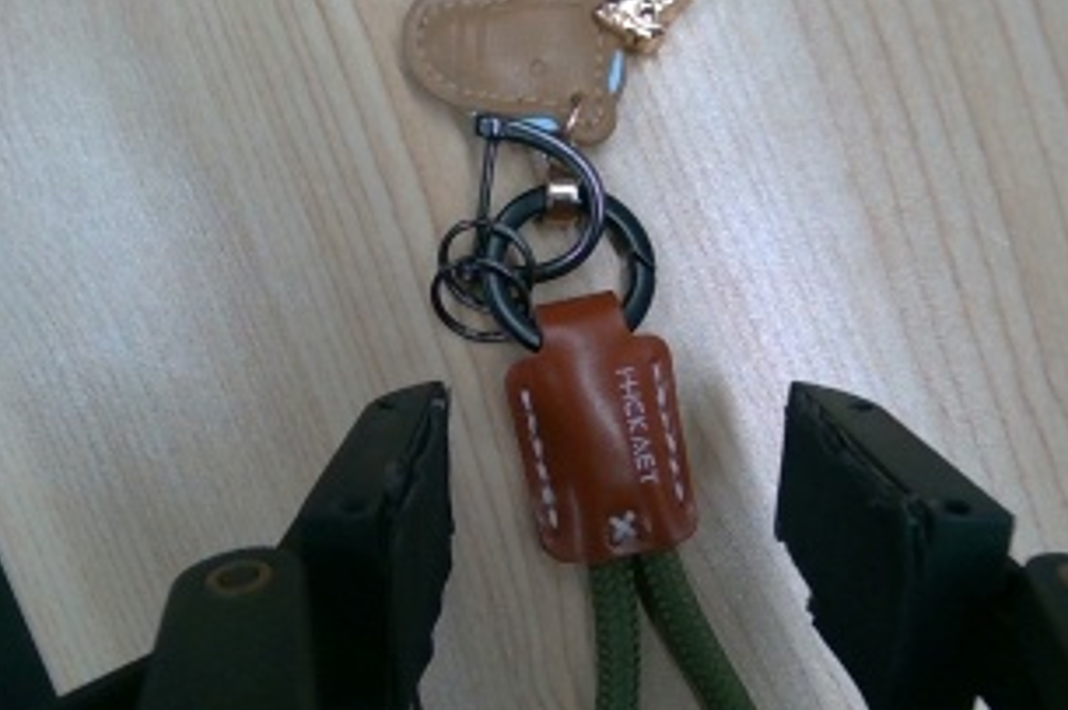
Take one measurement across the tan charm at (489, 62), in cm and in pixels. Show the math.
Actual size ≈ 3.2 cm
Endpoints: (404, 62), (607, 62)
Size in pixels = 607 - 404 = 203 px
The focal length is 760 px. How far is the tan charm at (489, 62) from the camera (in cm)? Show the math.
Distance = focal length · actual size / size in pixels = 760 · 3.2 / 203 = 12.0 cm
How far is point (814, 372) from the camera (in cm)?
12.5
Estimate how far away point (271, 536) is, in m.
0.13
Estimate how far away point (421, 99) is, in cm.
12.3
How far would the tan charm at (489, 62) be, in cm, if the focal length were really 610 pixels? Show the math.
Distance = focal length · actual size / size in pixels = 610 · 3.2 / 203 = 9.6 cm
